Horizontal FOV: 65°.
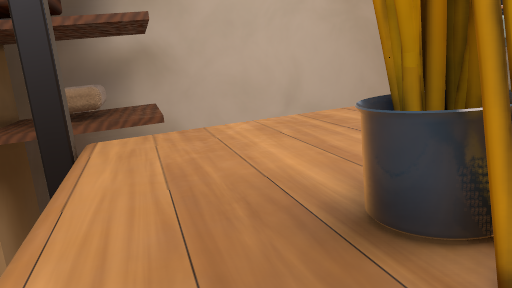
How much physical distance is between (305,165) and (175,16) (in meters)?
2.136

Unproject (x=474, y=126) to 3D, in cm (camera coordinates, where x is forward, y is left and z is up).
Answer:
(22.9, -12.4, 1.0)

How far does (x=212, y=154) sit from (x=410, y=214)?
13.43 inches

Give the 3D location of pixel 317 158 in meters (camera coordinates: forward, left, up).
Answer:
(0.479, -0.073, -0.017)

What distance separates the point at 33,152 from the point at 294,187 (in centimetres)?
229.6

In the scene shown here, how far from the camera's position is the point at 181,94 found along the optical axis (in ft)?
8.072

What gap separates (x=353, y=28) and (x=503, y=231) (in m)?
2.708

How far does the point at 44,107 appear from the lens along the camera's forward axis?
25.82 inches

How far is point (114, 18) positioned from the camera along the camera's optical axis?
4.946 ft

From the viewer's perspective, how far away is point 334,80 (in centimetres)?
273.4

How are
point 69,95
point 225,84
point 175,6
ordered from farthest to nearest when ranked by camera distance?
point 225,84 → point 175,6 → point 69,95

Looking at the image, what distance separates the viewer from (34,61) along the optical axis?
25.23 inches

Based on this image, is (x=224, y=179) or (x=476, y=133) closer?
(x=476, y=133)

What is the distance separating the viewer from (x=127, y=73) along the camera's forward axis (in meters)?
2.352

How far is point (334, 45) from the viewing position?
269.1 centimetres

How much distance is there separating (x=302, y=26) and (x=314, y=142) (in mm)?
2185

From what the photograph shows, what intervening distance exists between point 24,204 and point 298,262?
2.006 m

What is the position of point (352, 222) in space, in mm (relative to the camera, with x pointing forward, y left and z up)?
(292, -70, -57)

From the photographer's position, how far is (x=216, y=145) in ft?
2.012

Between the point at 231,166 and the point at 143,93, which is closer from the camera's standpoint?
the point at 231,166

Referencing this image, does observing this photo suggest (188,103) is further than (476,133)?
Yes

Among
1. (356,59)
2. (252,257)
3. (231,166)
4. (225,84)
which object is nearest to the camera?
(252,257)

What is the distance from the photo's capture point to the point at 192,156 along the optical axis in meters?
0.555
